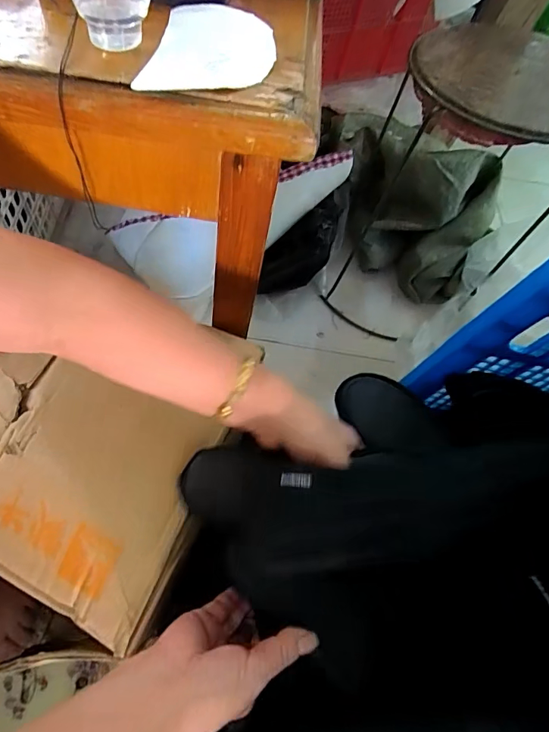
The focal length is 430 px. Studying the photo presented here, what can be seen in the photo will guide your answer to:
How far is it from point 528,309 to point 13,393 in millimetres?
538

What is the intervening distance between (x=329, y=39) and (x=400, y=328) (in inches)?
32.60

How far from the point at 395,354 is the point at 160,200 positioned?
2.028 feet

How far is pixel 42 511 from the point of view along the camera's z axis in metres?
0.398

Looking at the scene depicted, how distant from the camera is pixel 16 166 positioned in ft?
1.020

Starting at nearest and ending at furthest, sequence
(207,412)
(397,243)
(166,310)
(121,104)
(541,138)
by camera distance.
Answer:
(121,104) < (166,310) < (207,412) < (541,138) < (397,243)

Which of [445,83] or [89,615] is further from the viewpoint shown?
[445,83]

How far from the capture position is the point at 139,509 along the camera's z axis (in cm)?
41.2

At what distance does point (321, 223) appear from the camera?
0.761 metres

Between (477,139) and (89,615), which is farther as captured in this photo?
(477,139)

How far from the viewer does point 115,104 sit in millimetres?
248

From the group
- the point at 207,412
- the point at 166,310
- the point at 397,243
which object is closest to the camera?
the point at 166,310

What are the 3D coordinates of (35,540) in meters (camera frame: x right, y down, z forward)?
(-0.218, 0.153, 0.389)

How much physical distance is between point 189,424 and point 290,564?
6.35 inches

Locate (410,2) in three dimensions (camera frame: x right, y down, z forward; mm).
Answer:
(332, -908, 1018)

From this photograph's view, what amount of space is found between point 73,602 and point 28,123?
389 millimetres

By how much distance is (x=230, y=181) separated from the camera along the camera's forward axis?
32.0 centimetres

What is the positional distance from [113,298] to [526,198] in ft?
4.025

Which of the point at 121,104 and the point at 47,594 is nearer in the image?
the point at 121,104

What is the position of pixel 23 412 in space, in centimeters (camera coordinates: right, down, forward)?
(-25.1, 4.4, 41.2)

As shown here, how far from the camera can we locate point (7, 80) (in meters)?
0.238

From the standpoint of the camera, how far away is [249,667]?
35.1 centimetres

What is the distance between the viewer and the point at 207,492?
0.398m
